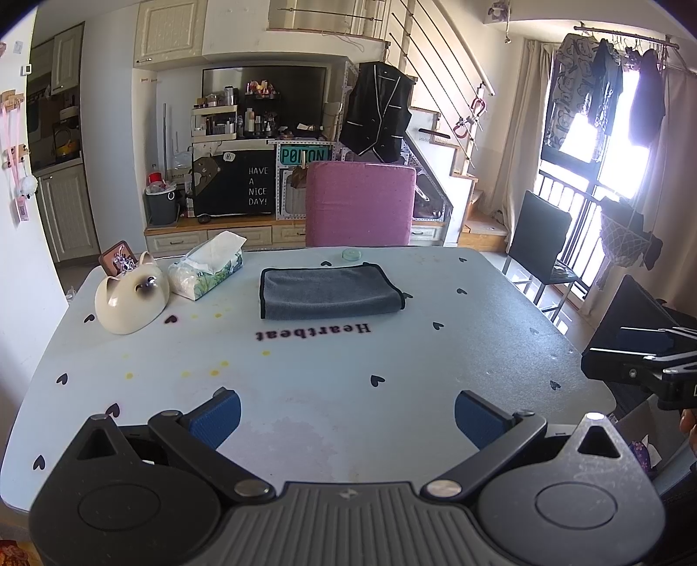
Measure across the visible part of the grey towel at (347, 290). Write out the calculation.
Actual span ≈ 29.9 cm
Endpoints: (259, 296), (397, 287)
Span in the image = √((397 − 259)² + (296 − 287)²) = 138 px
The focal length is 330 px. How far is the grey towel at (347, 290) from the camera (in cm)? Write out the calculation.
Depth = focal length × actual span / span in the image = 330 × 29.9 / 138 = 71.5 cm
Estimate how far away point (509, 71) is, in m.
2.119
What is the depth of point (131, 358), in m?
0.495
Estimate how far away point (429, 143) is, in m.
2.111
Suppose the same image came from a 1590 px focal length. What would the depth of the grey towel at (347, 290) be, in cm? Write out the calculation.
Depth = focal length × actual span / span in the image = 1590 × 29.9 / 138 = 344.5 cm
